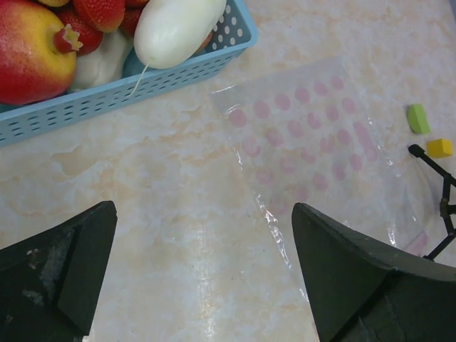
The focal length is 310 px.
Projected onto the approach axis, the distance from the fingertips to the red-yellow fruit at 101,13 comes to 0.152 m.
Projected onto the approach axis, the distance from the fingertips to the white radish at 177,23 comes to 0.163 m.
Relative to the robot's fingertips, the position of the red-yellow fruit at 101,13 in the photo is higher.
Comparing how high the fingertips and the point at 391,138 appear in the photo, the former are lower.
